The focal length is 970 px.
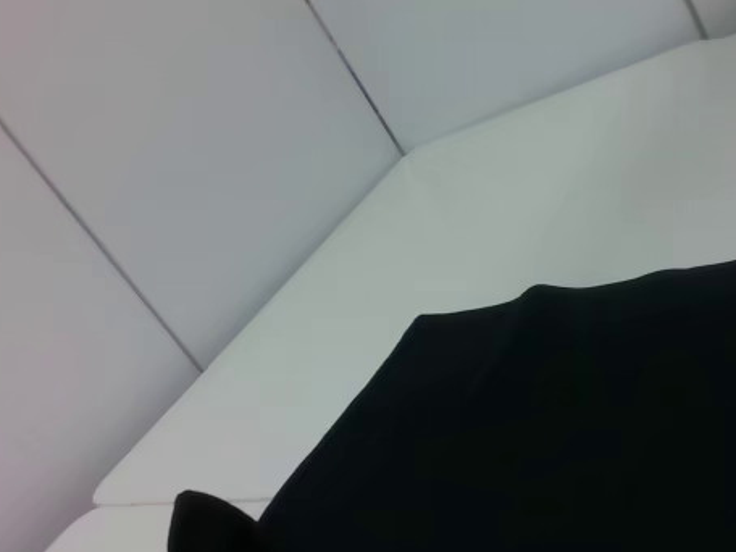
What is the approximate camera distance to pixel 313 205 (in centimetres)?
108.6

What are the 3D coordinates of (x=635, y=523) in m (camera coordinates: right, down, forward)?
(0.120, 0.111, 0.433)

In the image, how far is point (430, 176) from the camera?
1058 mm

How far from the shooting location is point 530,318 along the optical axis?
648 mm

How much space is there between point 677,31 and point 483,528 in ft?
1.986

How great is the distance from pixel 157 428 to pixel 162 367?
7.2 cm

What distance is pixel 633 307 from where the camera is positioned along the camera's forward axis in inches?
23.09

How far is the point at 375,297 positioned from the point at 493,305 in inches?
6.95

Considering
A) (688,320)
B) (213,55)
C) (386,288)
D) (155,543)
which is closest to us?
(688,320)

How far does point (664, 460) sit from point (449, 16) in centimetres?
67.5

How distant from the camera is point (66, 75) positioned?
0.913 m

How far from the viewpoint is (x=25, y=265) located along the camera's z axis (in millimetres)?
876

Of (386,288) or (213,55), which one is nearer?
(386,288)

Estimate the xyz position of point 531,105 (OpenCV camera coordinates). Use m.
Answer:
(0.178, -0.185, 1.055)

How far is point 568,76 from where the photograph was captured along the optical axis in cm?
101.1

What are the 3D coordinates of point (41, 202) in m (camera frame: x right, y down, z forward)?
(-0.288, -0.065, 0.889)

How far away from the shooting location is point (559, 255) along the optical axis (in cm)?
71.3

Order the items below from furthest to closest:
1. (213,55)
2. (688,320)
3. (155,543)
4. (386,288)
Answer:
(213,55), (386,288), (155,543), (688,320)

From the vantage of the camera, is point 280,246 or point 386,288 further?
point 280,246

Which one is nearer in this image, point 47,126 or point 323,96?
point 47,126

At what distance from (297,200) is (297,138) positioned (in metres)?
0.070

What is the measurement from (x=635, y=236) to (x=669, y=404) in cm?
20.5

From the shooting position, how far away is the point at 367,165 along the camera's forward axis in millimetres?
1143
